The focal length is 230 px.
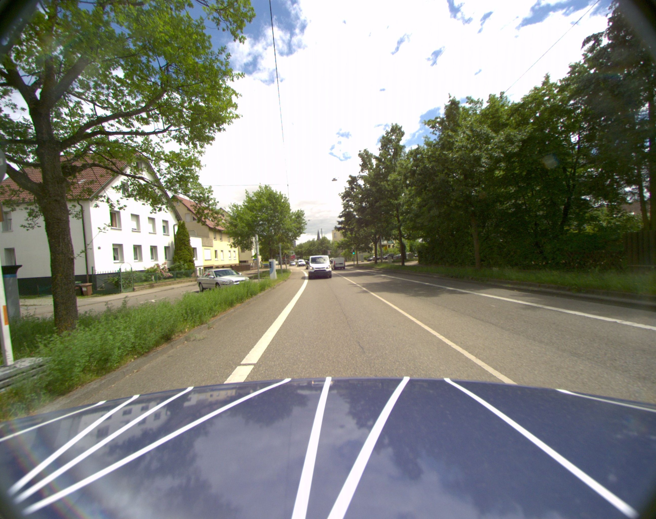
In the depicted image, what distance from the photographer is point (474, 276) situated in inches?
478

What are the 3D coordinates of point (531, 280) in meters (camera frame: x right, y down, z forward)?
(8.19, 0.73, 9.34)

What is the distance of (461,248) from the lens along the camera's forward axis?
20.1m

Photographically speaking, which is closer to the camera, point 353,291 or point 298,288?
point 353,291

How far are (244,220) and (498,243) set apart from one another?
2250cm

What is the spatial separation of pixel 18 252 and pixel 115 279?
9.14 metres

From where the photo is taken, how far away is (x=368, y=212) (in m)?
21.5

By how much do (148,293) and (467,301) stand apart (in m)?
21.3

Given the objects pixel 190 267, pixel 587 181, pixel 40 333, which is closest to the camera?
pixel 40 333

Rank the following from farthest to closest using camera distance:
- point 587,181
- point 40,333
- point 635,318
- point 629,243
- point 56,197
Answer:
1. point 587,181
2. point 629,243
3. point 635,318
4. point 40,333
5. point 56,197

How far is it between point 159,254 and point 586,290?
3156 cm

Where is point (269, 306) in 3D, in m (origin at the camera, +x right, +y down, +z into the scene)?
(-2.25, 1.68, 8.69)

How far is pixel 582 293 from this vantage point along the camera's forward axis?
7219mm

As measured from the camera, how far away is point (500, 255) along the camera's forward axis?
16.1 m

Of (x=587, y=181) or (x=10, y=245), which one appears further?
(x=10, y=245)

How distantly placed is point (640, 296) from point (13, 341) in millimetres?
15343

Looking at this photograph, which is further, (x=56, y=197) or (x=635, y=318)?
(x=635, y=318)

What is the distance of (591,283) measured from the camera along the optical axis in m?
7.54

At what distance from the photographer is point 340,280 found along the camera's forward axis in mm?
18408

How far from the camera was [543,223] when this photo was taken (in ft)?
38.4

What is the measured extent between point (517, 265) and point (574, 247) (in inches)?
182

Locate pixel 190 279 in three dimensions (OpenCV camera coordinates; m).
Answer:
(-15.18, 1.94, 25.25)

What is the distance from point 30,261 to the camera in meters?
18.3
